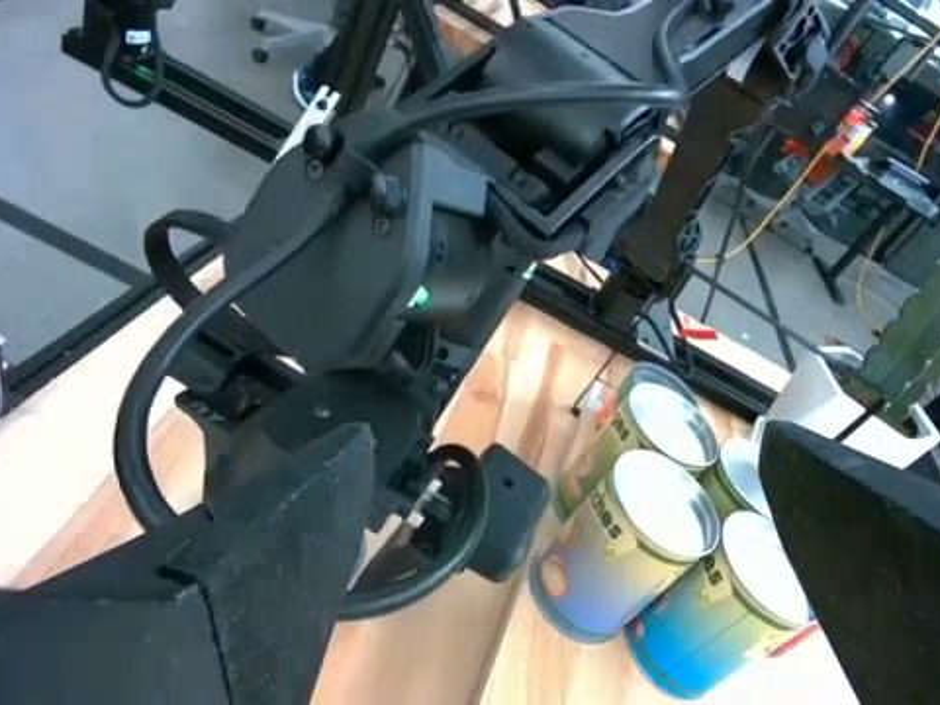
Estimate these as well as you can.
how much do i slide the jaws over and up or down so they're lined up on the can @ (637,535)
[cm] Use signs: + is right and up.
Answer:
(4.8, -14.6)
Depth reading at the can @ (637,535), in cm?
Answer:
32.4
